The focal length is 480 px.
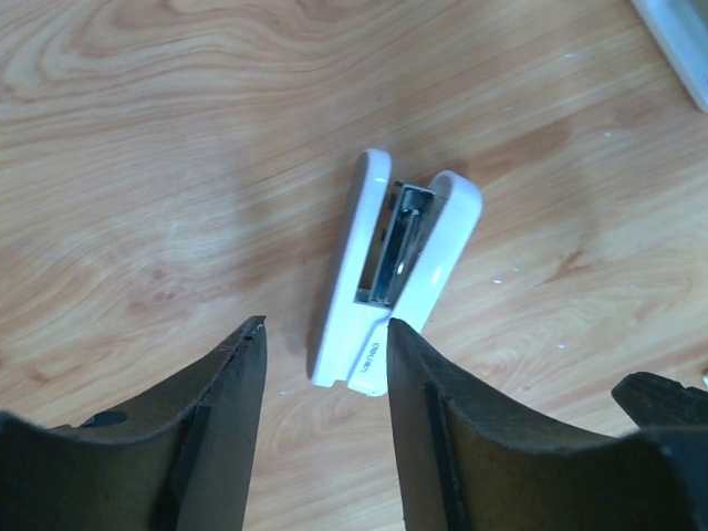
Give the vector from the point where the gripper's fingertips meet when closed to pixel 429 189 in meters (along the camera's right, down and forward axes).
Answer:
(0.040, -0.050, 0.048)

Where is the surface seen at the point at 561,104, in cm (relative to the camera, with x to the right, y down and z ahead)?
(9.1, -7.1, 21.5)

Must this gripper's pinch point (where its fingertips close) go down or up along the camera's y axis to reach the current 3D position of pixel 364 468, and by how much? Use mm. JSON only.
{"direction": "down", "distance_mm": 92}

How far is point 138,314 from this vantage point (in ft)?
0.704

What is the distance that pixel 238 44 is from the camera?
0.187 metres

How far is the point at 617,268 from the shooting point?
245 mm

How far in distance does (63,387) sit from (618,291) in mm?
279

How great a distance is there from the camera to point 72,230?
19.9 centimetres

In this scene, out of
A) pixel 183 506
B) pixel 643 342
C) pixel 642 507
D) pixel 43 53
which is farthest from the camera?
pixel 643 342

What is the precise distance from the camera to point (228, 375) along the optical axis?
0.311 ft

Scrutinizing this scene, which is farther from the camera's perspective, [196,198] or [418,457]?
[196,198]

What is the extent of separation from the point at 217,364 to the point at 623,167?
0.693 feet

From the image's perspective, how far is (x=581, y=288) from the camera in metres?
0.245

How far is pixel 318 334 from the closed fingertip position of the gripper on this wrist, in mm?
63

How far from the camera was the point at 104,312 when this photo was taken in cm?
21.2

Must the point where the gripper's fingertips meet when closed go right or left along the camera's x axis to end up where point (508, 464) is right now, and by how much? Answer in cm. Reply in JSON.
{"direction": "right", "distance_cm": 2.6}

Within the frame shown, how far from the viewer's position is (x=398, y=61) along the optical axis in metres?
0.199

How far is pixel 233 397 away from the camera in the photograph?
0.097 meters

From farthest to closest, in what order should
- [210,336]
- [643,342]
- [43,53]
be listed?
[643,342] → [210,336] → [43,53]

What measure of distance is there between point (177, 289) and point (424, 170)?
12.3cm

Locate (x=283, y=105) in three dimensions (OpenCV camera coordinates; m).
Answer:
(-0.029, -0.066, 0.197)

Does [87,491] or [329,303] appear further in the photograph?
[329,303]

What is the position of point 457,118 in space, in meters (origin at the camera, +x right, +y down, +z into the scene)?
(0.044, -0.063, 0.210)

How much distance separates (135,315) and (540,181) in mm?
196

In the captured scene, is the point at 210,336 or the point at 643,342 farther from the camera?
the point at 643,342

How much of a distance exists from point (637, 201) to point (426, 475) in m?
0.200

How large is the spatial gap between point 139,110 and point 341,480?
0.688 feet
